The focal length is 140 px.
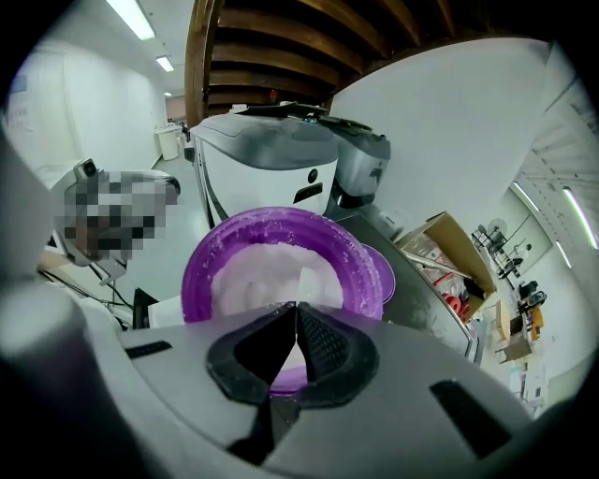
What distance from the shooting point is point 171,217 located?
1.452 metres

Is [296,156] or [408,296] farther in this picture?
[296,156]

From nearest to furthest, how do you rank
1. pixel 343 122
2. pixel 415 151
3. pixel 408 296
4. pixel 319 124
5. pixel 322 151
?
pixel 408 296, pixel 319 124, pixel 322 151, pixel 343 122, pixel 415 151

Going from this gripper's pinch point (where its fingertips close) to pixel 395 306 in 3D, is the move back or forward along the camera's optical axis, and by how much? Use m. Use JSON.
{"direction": "forward", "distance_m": 0.156}

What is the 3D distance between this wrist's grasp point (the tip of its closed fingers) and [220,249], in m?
0.090

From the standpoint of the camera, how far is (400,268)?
0.338m

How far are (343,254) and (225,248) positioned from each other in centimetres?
12.9

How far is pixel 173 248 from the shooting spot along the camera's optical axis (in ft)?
3.886

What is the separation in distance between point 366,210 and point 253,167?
1.022 meters

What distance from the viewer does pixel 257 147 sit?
32.1 cm

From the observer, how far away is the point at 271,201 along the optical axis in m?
0.426

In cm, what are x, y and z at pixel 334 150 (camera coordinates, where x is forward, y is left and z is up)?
(48.5, -13.6, 32.3)

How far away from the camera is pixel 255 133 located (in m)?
0.312

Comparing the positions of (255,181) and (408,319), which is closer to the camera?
(408,319)

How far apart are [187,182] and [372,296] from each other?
2.933 metres

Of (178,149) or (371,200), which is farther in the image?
(178,149)

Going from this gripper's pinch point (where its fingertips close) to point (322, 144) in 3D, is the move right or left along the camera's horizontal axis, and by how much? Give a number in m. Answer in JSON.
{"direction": "right", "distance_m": 0.084}

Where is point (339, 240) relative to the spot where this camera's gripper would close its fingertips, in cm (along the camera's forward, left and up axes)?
(4.6, -5.2, 4.6)

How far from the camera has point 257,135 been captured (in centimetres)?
31.3

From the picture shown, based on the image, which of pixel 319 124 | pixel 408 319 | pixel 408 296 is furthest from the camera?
pixel 319 124

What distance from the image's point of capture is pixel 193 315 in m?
0.103

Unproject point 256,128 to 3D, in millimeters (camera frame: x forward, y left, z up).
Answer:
(313, 111, 279)

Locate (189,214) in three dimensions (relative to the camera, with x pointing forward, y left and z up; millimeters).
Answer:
(1528, 1393, 252)

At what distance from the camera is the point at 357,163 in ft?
2.552

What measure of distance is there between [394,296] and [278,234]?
0.309 meters

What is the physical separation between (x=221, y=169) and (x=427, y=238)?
1027 mm

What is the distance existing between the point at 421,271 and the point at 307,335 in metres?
0.438
